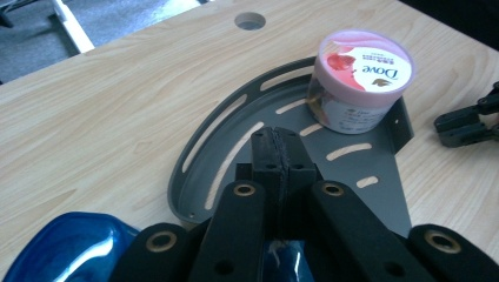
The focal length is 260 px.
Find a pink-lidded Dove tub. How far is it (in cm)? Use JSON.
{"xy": [363, 74], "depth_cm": 24.3}
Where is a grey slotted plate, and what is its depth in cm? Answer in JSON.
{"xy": [255, 108], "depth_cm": 30.4}
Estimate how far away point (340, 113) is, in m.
0.26
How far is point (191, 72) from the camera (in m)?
0.34
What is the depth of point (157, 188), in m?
0.25
